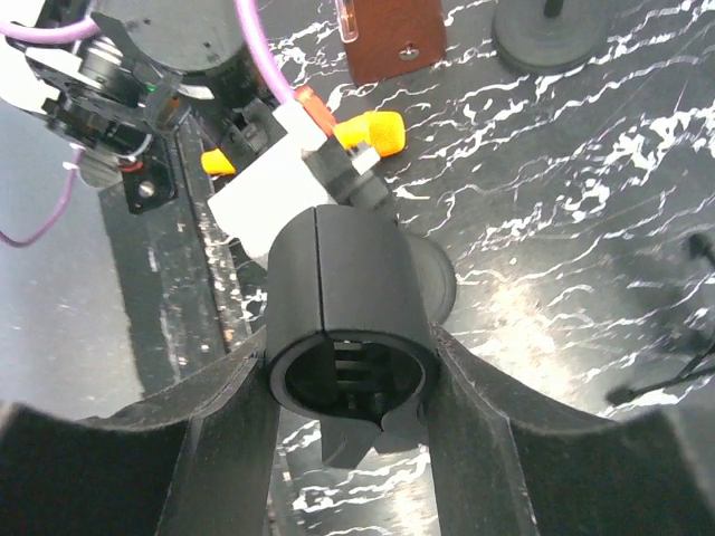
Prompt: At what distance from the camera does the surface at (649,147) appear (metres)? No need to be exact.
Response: 0.41 metres

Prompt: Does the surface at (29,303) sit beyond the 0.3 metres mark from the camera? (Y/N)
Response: Y

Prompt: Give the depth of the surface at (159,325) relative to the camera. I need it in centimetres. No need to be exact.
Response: 52 centimetres

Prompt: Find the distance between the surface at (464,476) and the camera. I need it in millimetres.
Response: 85 millimetres

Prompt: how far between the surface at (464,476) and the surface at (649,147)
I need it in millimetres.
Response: 439 millimetres

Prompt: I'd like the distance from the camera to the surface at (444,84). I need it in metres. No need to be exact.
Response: 0.47 metres

